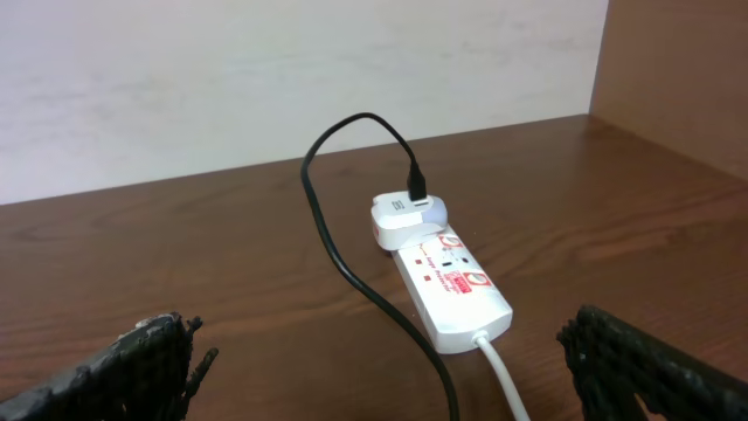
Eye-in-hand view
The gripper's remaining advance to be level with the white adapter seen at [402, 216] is 23.5 cm.
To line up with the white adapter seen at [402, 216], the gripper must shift right.
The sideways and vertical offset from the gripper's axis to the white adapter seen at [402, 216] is 2.7 cm to the right and 7.7 cm down.
